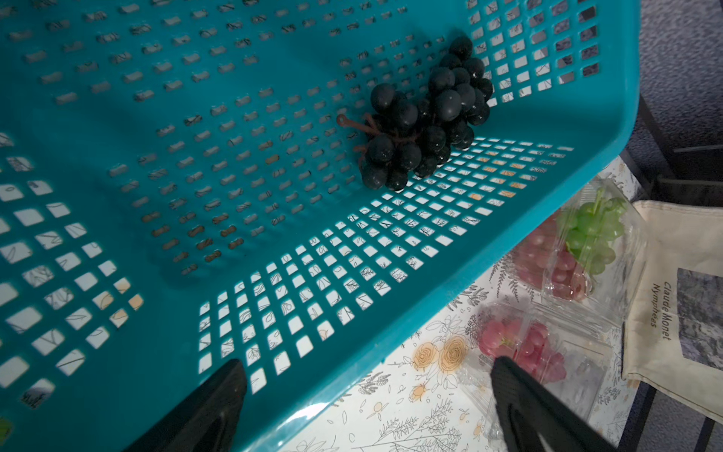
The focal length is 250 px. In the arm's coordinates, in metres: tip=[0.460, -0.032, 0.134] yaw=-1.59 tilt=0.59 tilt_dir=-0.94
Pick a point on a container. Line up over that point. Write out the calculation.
Container: at (199, 239)
Where the gripper would land: (357, 358)
Offset right in the picture ≈ -0.060 m
Offset up in the picture ≈ 0.034 m
Picture right, in the arm's axes = (cos(yaw), sin(yaw)) = (cos(-1.59), sin(-1.59)) = (-0.019, -1.000)
Picture up, in the arm's axes = (-sin(yaw), cos(yaw)) = (1.000, -0.019)
Move = offset right × picture right + offset up × picture up = -0.060 × (-0.019, -1.000) + 0.034 × (1.000, -0.019) = (0.035, 0.059) m
Goal = tip + move = (0.460, -0.032) + (0.035, 0.059) = (0.495, 0.027) m
Distance to move = √(0.035² + 0.059²) = 0.069 m
Lined up before the move (within 0.02 m)? 0.069 ≥ 0.02, so no
